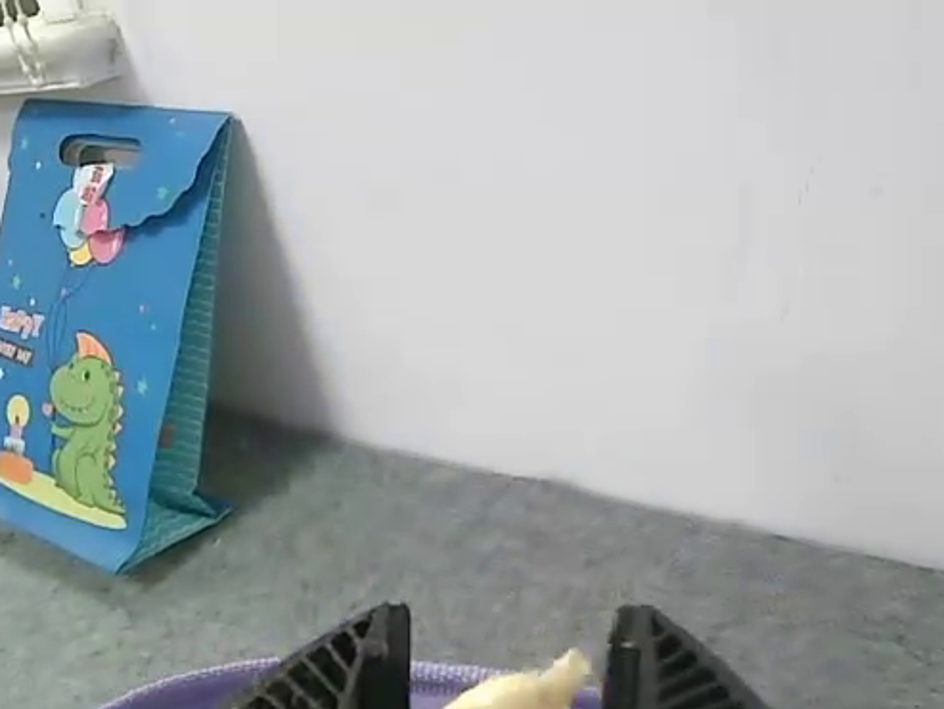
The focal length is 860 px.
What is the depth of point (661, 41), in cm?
34.6
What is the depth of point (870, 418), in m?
0.391
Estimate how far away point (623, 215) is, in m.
0.398
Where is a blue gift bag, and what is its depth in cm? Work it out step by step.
Location: (100, 326)
Opposite edges: (82, 558), (112, 105)
Size in the image = √((112 - 82)² + (558 - 105)²) = 454 px
Real size ≈ 27.0 cm
Depth = focal length × real size / size in the image = 860 × 27.0 / 454 = 51.1 cm
